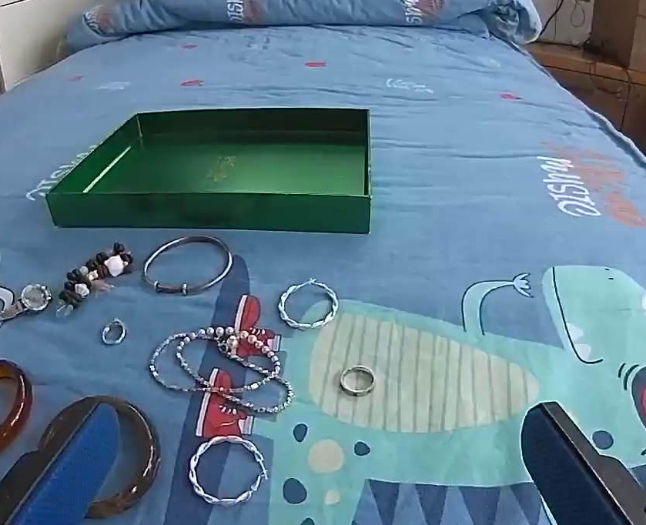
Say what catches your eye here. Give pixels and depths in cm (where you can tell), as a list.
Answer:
- twisted silver hoop (229, 472)
- dinosaur bedspread (464, 139): 55.9 cm
- rings (358, 379)
- bedsheet (464, 232): 38.6 cm
- watch (33, 299): 32.5 cm
- empty green tray (218, 205): 37.9 cm

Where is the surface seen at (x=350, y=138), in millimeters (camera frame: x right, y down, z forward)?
(33, -144, 543)

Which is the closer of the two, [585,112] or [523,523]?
[523,523]

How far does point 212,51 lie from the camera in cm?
105.8

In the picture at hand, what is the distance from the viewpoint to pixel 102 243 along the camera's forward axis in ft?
1.257

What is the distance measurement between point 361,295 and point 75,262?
24.1 centimetres

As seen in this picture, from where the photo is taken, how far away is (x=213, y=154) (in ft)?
1.681

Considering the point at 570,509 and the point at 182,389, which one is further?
the point at 182,389

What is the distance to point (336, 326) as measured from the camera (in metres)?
0.305

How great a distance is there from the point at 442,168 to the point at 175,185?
10.89 inches

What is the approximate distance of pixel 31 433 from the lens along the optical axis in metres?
0.236

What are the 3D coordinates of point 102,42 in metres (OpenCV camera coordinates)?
(-0.746, -0.747, 1.364)

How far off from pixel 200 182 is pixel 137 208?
89 millimetres

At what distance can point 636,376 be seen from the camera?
25.5 centimetres

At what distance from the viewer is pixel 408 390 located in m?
0.265

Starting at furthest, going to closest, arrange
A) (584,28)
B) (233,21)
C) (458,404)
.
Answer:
(584,28) → (233,21) → (458,404)

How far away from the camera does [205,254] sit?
1.198 ft

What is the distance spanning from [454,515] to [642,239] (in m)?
0.328
